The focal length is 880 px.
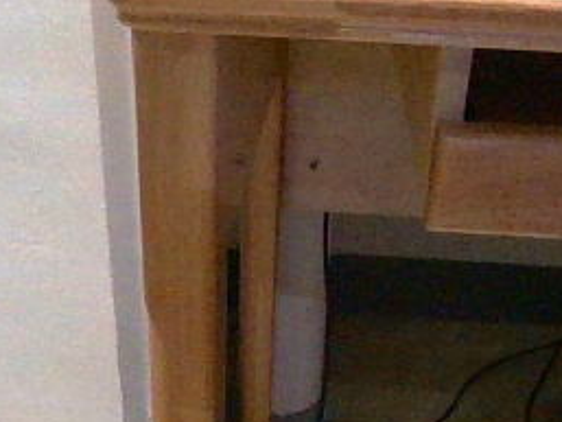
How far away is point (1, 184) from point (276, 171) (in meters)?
0.28

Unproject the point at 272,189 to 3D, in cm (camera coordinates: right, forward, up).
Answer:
(-0.9, 89.0, 2.0)

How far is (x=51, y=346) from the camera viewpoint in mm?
797

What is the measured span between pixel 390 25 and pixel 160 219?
5.46 inches

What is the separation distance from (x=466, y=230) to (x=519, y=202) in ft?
0.08

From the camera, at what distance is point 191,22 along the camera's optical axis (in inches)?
14.54

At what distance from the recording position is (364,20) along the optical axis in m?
0.36

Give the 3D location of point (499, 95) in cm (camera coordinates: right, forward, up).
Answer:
(9.4, 38.8, 4.9)

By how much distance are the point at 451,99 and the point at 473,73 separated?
0.082 feet

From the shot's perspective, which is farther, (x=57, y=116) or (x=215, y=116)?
(x=57, y=116)

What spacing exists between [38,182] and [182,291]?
341 mm

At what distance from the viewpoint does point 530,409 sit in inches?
52.17

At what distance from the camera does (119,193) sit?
73.4 cm

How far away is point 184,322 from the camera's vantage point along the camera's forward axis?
1.444 feet

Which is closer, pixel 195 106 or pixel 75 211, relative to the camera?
pixel 195 106

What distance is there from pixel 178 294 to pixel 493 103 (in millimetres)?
173

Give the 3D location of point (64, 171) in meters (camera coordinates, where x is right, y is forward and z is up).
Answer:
(-0.177, 0.726, 0.031)

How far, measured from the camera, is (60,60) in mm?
689

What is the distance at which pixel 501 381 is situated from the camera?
1396 mm

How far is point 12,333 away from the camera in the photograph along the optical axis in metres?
0.80
